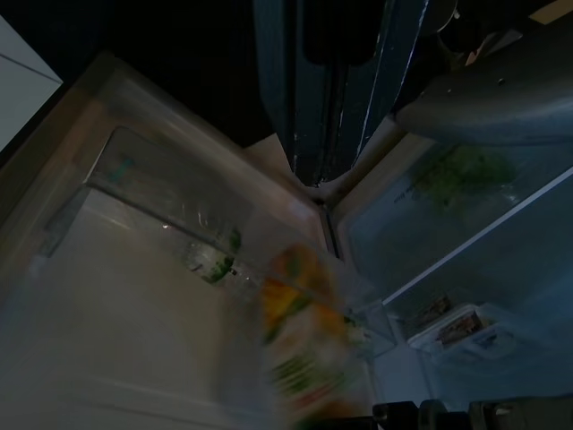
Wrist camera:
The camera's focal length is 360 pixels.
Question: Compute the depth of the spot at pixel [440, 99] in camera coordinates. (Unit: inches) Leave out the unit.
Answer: 14.5

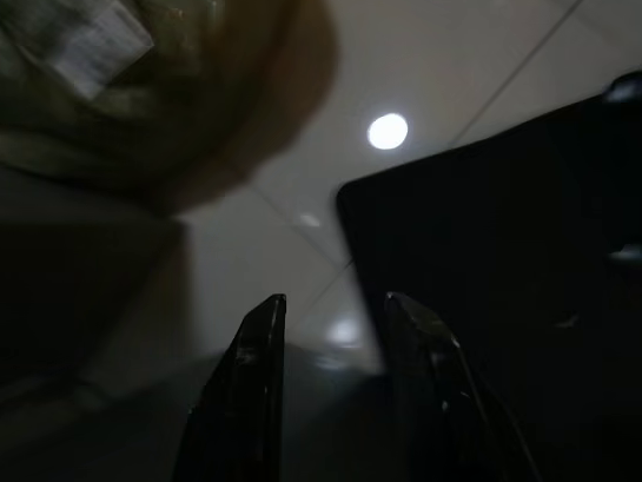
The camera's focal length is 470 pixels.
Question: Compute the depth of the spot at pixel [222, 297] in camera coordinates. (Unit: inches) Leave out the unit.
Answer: 36.3

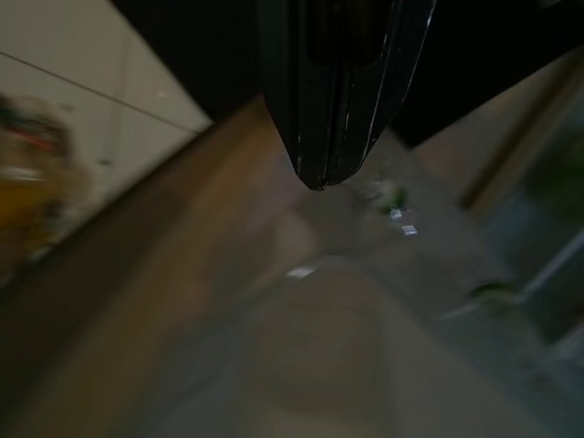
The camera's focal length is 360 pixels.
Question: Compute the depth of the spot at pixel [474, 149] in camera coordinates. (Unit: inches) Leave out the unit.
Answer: 31.4

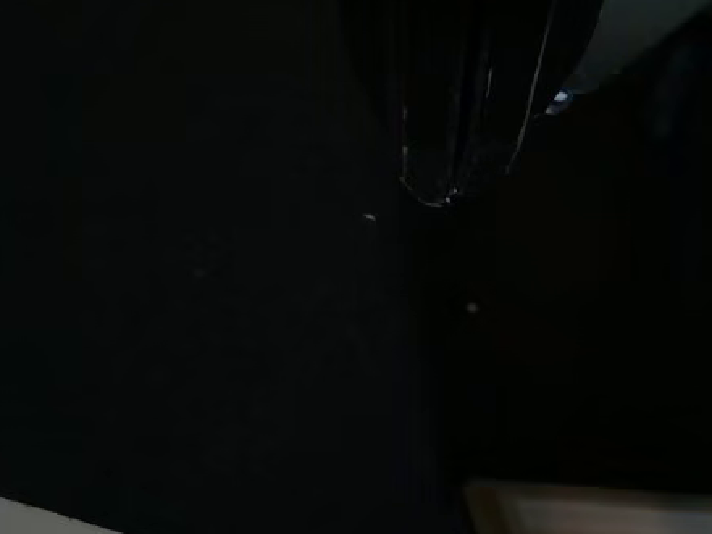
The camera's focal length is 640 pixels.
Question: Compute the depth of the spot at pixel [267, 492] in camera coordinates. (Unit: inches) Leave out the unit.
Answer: 25.3

